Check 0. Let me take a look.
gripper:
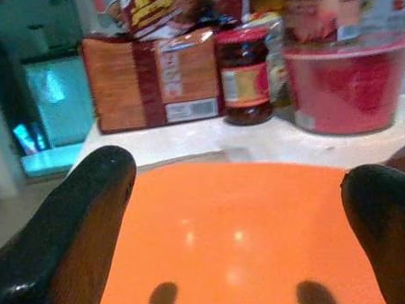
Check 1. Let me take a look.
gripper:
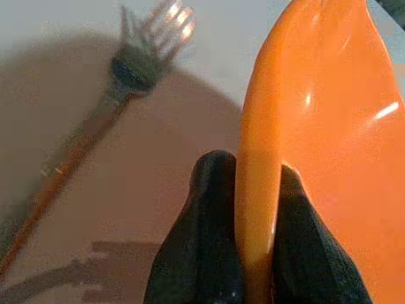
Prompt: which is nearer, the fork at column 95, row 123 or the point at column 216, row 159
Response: The point at column 216, row 159

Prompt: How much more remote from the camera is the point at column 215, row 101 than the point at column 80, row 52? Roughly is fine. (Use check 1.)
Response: 4 centimetres

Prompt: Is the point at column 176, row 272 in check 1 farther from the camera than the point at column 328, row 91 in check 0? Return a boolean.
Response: False

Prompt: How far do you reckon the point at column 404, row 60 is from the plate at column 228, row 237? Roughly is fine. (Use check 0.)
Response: 25 centimetres

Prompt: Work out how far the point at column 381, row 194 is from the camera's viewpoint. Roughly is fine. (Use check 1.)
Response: 19 centimetres

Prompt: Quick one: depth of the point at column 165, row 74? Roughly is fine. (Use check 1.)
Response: 18 centimetres

